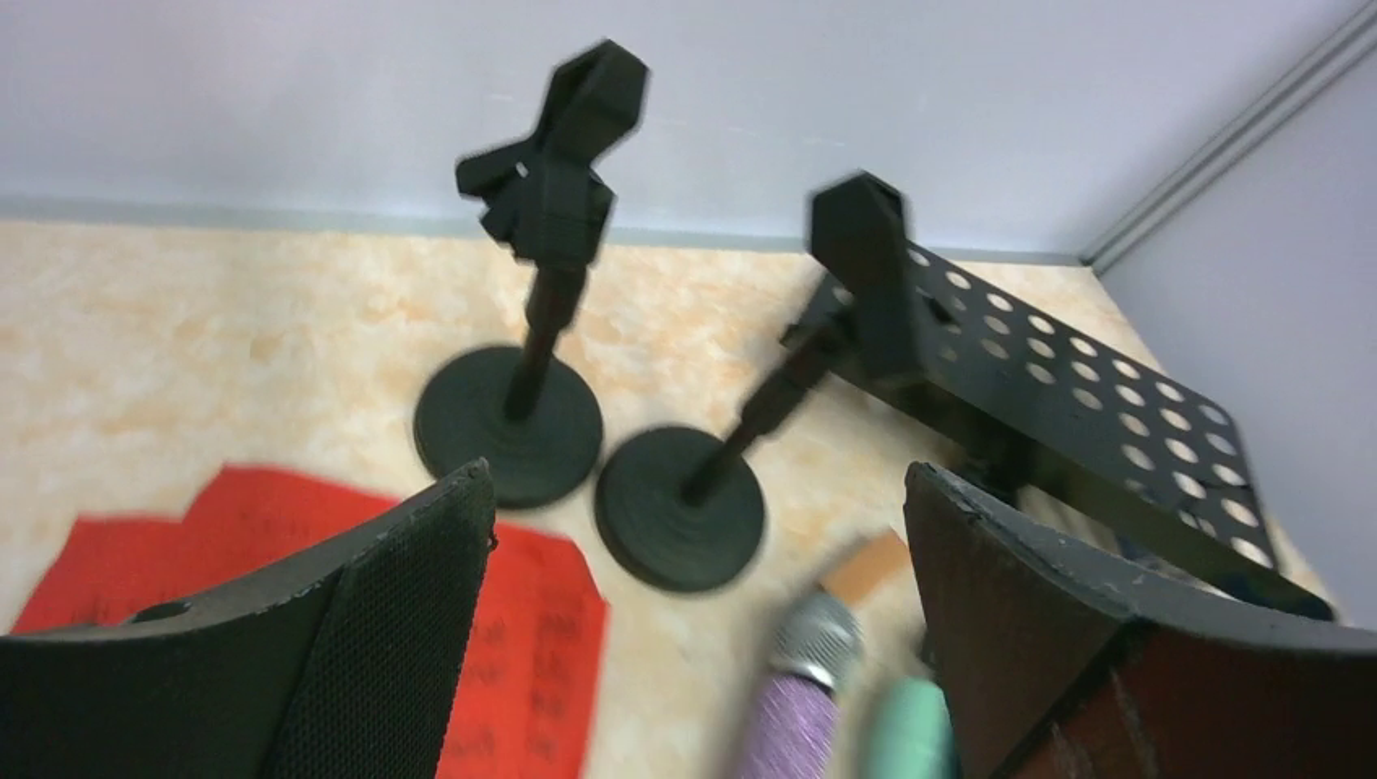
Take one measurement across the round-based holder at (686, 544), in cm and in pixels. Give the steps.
Physical span: about 10.3 cm
Opposite edges: (619, 449), (741, 571)
Apparent span = sqrt((741 - 619)^2 + (571 - 449)^2) = 173 px
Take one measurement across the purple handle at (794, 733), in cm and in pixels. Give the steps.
Physical span: about 4.0 cm
Opposite edges: (751, 723), (830, 742)
Apparent span = sqrt((830 - 751)^2 + (742 - 723)^2) = 81 px
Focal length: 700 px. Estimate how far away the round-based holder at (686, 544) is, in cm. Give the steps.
Depth = focal length * physical span / apparent span = 700 * 10.3 / 173 = 41.7 cm
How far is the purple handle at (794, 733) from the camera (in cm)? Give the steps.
Depth = focal length * physical span / apparent span = 700 * 4.0 / 81 = 34.6 cm
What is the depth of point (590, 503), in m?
0.413
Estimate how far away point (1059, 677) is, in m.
0.086
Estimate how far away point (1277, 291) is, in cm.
72.3
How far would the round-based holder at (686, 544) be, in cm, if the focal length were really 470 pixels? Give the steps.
Depth = focal length * physical span / apparent span = 470 * 10.3 / 173 = 28.0 cm
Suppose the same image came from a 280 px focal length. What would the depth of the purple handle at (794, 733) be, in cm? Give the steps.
Depth = focal length * physical span / apparent span = 280 * 4.0 / 81 = 13.8 cm
